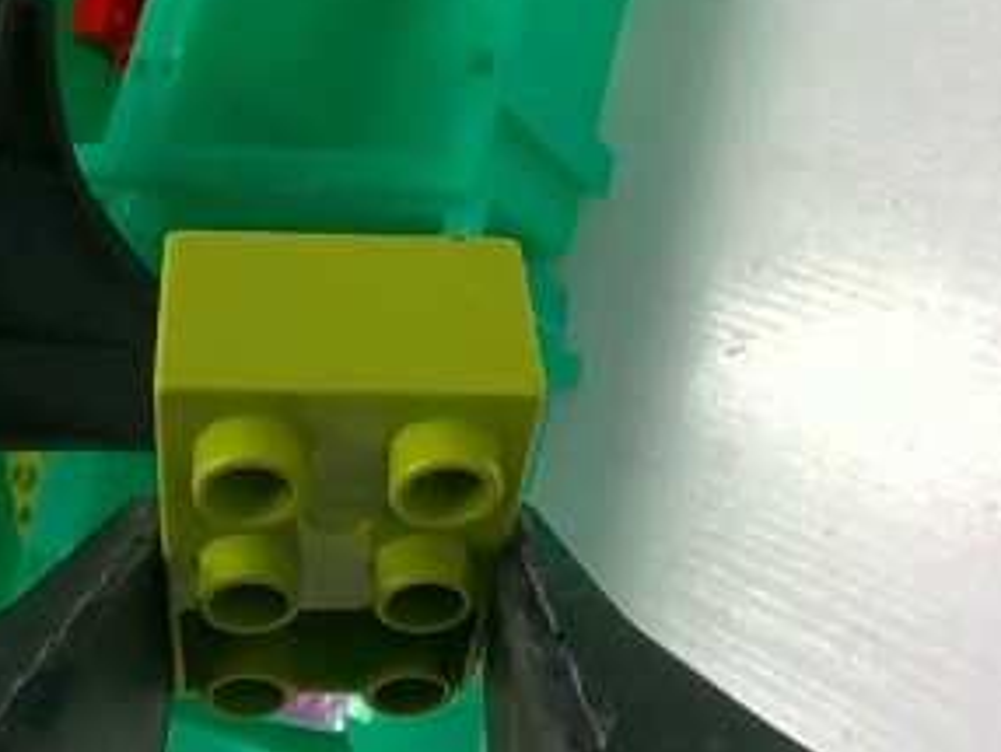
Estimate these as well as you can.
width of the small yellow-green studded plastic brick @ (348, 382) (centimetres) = 3.3
